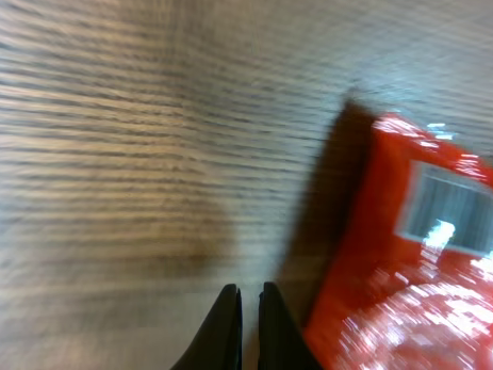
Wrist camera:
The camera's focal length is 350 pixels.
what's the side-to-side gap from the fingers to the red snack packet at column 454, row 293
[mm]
Just about 61 millimetres right.
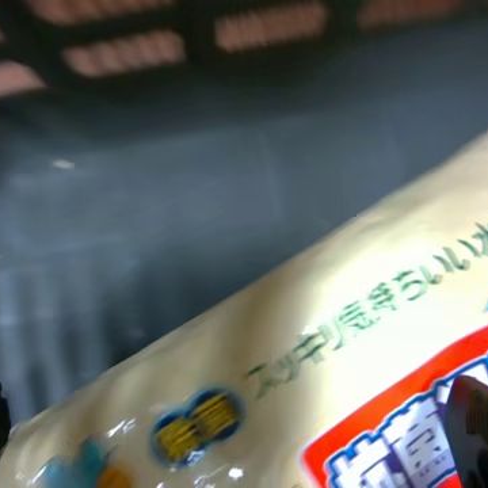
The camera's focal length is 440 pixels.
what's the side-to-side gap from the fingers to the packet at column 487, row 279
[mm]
Just about 61 millimetres right.
